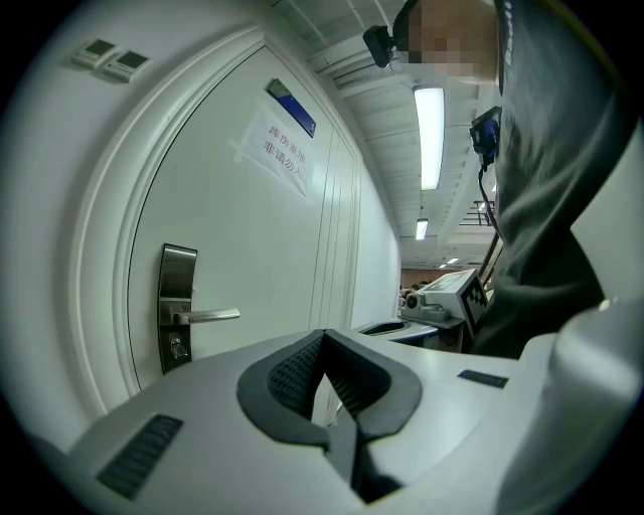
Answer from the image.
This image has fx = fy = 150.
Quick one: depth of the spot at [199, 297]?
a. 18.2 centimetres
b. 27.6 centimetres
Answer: b
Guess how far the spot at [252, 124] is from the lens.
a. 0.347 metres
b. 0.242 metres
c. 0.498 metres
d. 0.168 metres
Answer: a
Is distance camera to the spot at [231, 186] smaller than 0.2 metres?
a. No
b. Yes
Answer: a
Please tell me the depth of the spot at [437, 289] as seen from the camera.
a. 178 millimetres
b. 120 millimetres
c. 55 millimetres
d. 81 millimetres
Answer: a
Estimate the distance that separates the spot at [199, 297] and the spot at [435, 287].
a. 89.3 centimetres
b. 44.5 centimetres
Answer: b
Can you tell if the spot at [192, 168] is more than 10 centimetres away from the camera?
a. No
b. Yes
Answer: b
